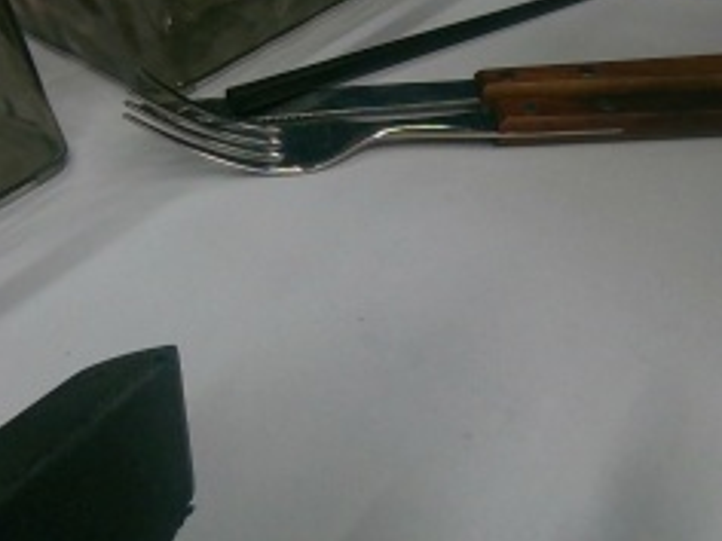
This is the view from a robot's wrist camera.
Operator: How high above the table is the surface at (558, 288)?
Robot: It's 0.0 centimetres up.
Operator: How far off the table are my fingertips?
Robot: The tips are 3.8 centimetres up.
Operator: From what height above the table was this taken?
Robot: The camera is at 13.1 centimetres.
